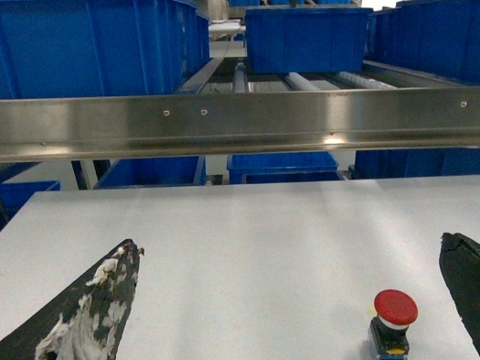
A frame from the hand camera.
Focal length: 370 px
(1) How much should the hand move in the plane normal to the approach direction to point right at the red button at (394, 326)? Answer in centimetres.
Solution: 11.0 cm to the right, then 21.8 cm down
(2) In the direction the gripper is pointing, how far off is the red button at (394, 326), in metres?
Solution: 0.133 m
